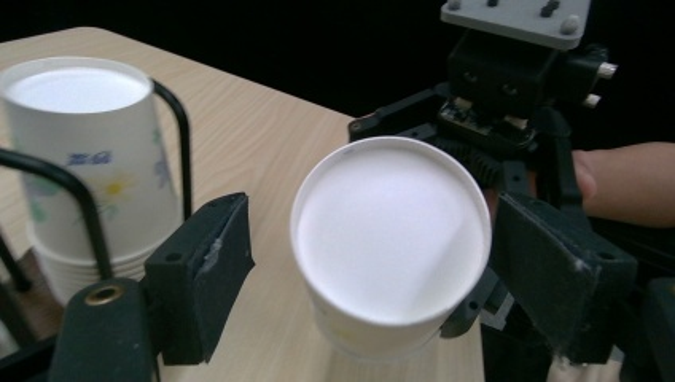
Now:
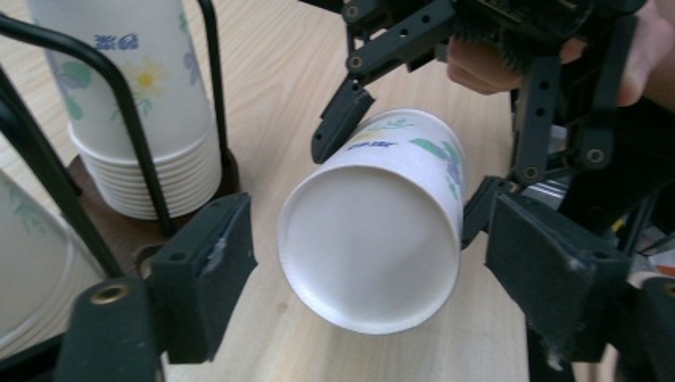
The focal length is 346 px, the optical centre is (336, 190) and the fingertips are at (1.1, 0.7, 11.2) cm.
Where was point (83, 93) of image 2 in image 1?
[48, 200]
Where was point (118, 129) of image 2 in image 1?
[79, 233]
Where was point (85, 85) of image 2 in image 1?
[51, 193]
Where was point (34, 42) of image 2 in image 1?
[8, 165]
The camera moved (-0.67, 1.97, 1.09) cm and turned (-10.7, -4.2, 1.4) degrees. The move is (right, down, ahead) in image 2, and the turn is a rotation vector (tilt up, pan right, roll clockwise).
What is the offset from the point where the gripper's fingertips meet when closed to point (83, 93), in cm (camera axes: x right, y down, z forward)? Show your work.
Match in image 1: (48, 200)
Lens distortion: small
Corrected for the turn = (48, 200) rotated by (10.7, 4.2, -1.4) degrees = (86, 143)
Disparity in y = 143 − 93 = 50 px
Pixels from centre = 143 − 190 = -47 px
Depth = (focal length × move down − pixels from centre × move ahead) ÷ disparity = (346 × 1.97 − (-47) × 1.09) ÷ 50 = (681.62 − (-51.23)) ÷ 50 = 732.85 ÷ 50 = 14.7 cm
Right of the camera ≈ -10.9 cm
Down from the camera ≈ -4.2 cm
From the fingertips = (right, down, depth) − fingertips = (-10.9, -4.2, 14.7) − (1.1, 0.7, 11.2) = (-12.0, -4.9, 3.5) cm
Would the fingertips close on that exact spot? no
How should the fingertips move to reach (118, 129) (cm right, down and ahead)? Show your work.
Match in image 1: (79, 233)
Lens distortion: small
Corrected for the turn = (79, 233) rotated by (10.7, 4.2, -1.4) degrees = (118, 173)
Disparity in y = 173 − 129 = 44 px
Pixels from centre = 173 − 190 = -17 px
Depth = (focal length × move down − pixels from centre × move ahead) ÷ disparity = (346 × 1.97 − (-17) × 1.09) ÷ 44 = (681.62 − (-18.53)) ÷ 44 = 700.15 ÷ 44 = 15.9 cm
Right of the camera = (x − centre x) × depth ÷ focal length = (118 − 336) × 15.9 ÷ 346 = -10.0 cm
Down from the camera = (y − centre y) × depth ÷ focal length = (129 − 190) × 15.9 ÷ 346 = -2.8 cm
From the fingertips = (right, down, depth) − fingertips = (-10.0, -2.8, 15.9) − (1.1, 0.7, 11.2) = (-11.1, -3.5, 4.7) cm
Would the fingertips close on that exact spot? no
